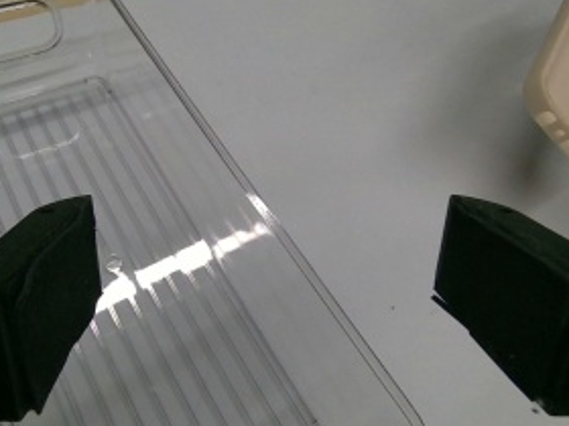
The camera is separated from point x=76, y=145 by 23.7 centimeters.
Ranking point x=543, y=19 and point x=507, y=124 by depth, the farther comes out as point x=543, y=19.
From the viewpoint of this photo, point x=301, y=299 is 22.1 centimeters away.
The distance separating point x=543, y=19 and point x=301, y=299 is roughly 36.6 centimeters.
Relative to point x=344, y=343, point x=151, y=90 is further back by 5.7 centimeters.
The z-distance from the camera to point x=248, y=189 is 24.5 centimeters.
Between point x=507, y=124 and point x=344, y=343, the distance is 21.3 centimeters.
